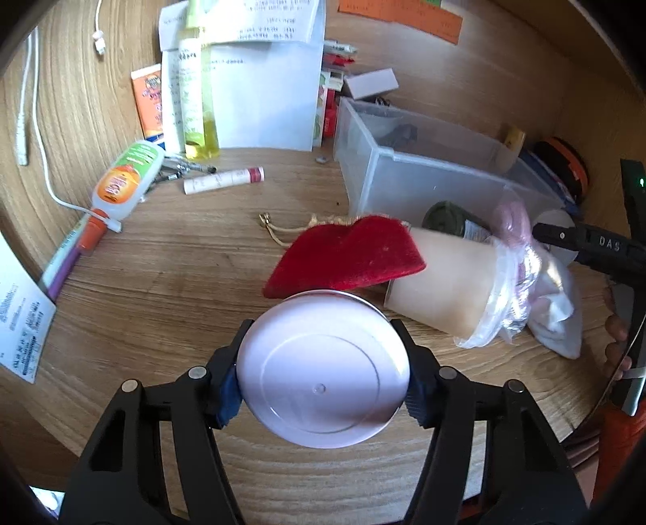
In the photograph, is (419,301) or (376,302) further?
(376,302)

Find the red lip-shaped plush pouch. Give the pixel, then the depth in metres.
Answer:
[347, 257], 0.124 metres

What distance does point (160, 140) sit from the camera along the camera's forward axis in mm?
257

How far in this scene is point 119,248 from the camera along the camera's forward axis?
0.544 ft

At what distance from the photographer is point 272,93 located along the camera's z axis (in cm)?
24.3

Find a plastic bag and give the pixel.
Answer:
(522,286)

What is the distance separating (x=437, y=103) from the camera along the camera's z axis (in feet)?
1.149

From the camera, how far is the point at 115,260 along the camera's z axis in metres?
0.157

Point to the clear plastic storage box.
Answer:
(408,178)

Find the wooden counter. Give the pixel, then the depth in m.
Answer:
[170, 283], 0.153 m

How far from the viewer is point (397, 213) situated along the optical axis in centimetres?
19.0

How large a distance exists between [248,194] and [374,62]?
0.314m

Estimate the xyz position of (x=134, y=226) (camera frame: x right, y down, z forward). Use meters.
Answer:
(-0.180, -0.034, 0.185)

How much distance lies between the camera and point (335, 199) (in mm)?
235

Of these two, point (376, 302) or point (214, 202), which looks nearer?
point (376, 302)

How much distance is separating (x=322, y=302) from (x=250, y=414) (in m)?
0.082

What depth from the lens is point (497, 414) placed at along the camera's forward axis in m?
0.055

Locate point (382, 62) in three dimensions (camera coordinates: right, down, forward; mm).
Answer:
(97, -328, 303)

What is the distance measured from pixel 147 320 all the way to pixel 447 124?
0.385 m

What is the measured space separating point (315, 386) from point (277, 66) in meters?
0.302

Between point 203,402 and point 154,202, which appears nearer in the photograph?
point 203,402
